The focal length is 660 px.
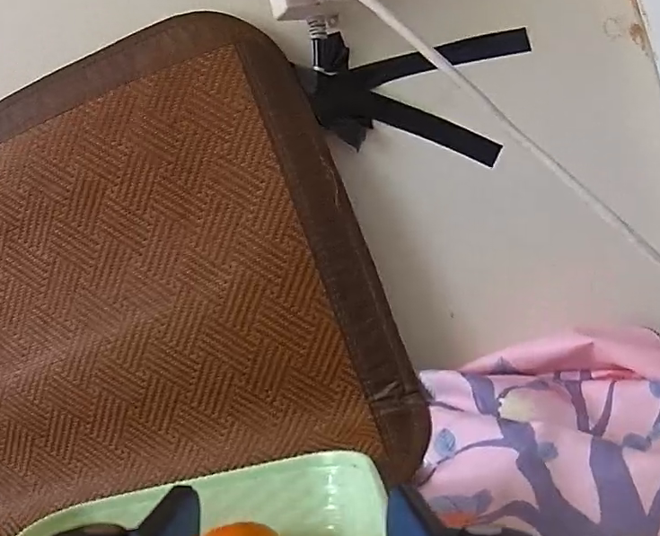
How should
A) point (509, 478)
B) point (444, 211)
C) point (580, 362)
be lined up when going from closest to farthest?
point (509, 478), point (580, 362), point (444, 211)

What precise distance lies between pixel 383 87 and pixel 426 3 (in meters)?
0.074

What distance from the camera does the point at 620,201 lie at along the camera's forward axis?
0.473 m

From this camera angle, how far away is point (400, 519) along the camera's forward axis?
11.2 cm

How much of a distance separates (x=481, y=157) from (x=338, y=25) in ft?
0.452

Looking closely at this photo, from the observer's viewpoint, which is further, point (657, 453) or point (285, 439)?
point (285, 439)

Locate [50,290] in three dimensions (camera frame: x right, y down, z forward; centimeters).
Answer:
(-19.7, 1.3, 44.6)

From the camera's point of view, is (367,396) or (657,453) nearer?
(657,453)

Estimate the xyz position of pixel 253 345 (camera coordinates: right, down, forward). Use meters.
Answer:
(-0.050, 0.051, 0.439)

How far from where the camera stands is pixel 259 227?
0.439 m

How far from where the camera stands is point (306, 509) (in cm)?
29.6

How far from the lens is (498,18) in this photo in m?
0.464

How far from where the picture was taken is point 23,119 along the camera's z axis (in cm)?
43.8

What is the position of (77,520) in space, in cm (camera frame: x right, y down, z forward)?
(-12.7, 12.6, 30.4)

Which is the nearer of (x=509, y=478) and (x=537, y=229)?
(x=509, y=478)

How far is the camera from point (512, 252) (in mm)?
472

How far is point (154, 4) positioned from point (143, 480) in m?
0.345

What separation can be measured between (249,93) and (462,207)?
167mm

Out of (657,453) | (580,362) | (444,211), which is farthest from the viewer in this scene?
(444,211)

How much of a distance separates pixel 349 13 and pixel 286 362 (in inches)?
9.80

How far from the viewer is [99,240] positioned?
44.4 centimetres

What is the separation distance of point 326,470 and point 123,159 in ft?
0.849

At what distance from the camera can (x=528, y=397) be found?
1.348 feet
